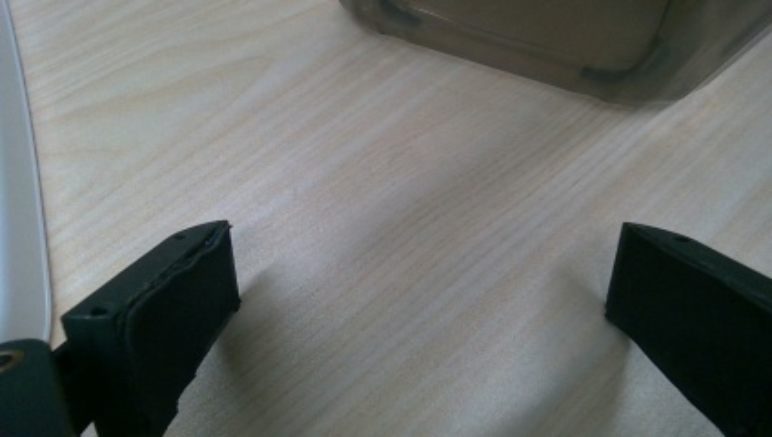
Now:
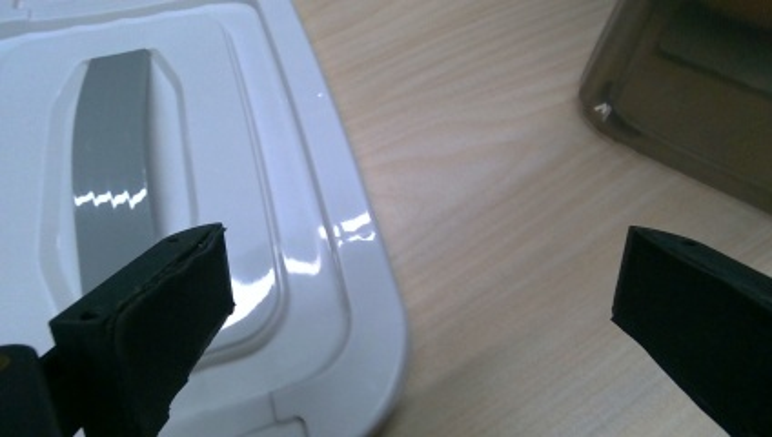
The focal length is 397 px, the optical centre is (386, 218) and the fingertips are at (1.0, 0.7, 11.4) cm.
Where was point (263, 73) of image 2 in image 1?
out of view
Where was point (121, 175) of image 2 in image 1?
out of view
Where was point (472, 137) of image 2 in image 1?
[198, 60]
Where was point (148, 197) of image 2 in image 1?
out of view
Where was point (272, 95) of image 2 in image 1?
out of view
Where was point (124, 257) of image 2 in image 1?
out of view
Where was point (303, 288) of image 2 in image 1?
out of view
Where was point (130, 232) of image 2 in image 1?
out of view
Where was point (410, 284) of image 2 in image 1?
[72, 264]
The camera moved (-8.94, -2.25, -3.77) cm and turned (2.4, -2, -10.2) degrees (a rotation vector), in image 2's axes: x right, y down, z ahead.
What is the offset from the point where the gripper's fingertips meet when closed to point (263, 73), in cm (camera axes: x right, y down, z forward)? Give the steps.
Same point in image 1: out of view, so can't triangulate
Depth ≈ 18.6 cm
Right of the camera = (x − centre x) × depth ÷ focal length = (263 − 386) × 18.6 ÷ 397 = -5.8 cm
Down from the camera = (y − centre y) × depth ÷ focal length = (73 − 218) × 18.6 ÷ 397 = -6.8 cm
Offset = (right, down, depth) − fingertips = (-5.8, -6.8, 18.6) − (1.0, 0.7, 11.4) = (-6.8, -7.5, 7.2) cm
Is that point where the fingertips would close? no
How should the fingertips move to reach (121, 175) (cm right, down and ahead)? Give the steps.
Same point in image 1: out of view, so can't triangulate
Depth ≈ 14.1 cm
Right of the camera = (x − centre x) × depth ÷ focal length = (121 − 386) × 14.1 ÷ 397 = -9.4 cm
Down from the camera = (y − centre y) × depth ÷ focal length = (175 − 218) × 14.1 ÷ 397 = -1.5 cm
Offset = (right, down, depth) − fingertips = (-9.4, -1.5, 14.1) − (1.0, 0.7, 11.4) = (-10.4, -2.2, 2.7) cm
Is that point where the fingertips would close? no
